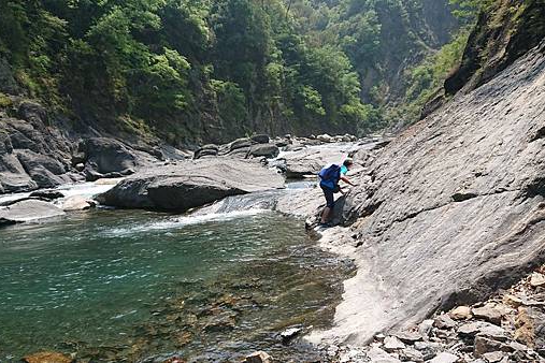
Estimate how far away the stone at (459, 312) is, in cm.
506.4
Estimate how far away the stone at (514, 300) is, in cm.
484.4
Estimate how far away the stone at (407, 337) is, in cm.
505.9
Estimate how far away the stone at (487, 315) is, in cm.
483.6
